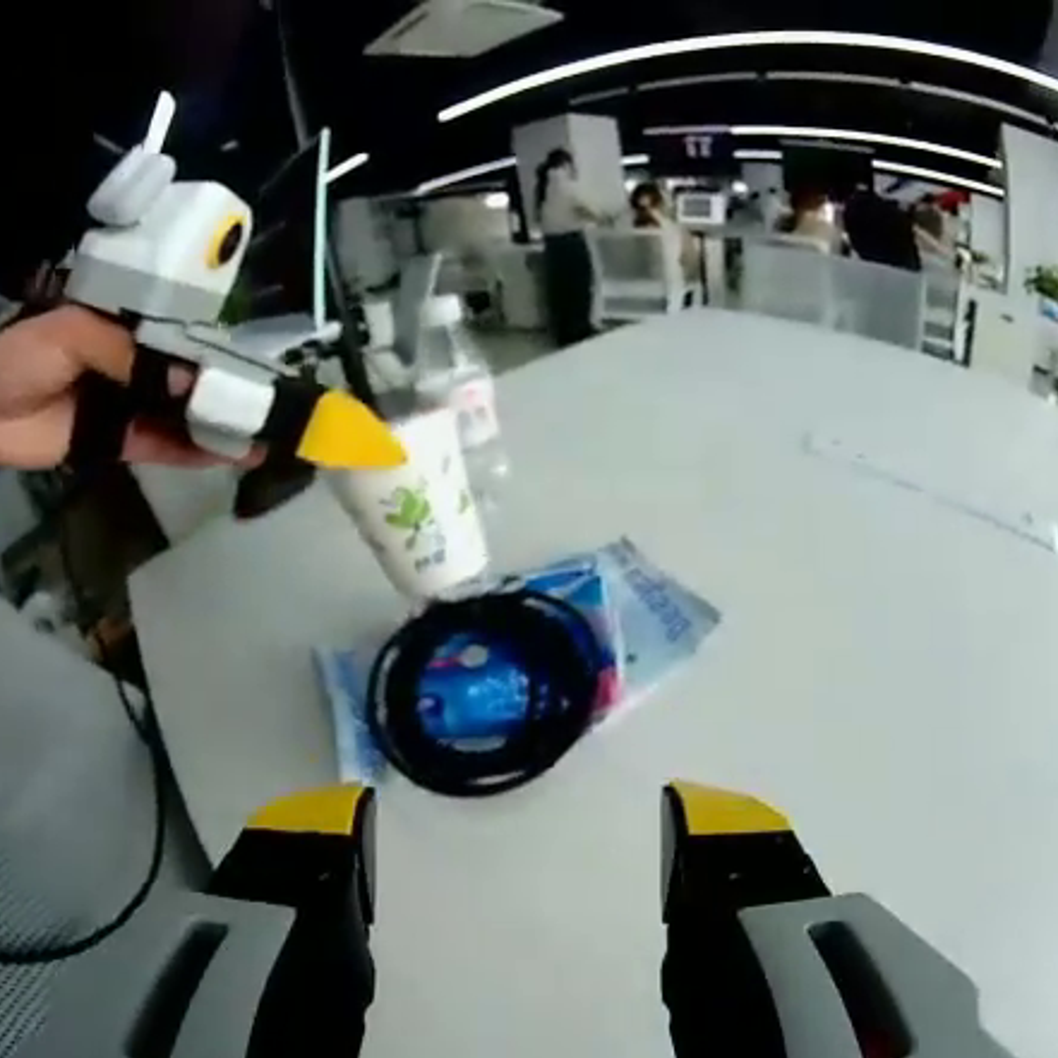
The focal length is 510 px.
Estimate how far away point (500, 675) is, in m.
0.260
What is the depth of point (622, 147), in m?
2.600
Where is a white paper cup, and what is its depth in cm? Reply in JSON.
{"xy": [416, 517], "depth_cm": 23.7}
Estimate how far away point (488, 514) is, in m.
0.416
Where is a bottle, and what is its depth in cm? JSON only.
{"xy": [454, 370], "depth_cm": 35.3}
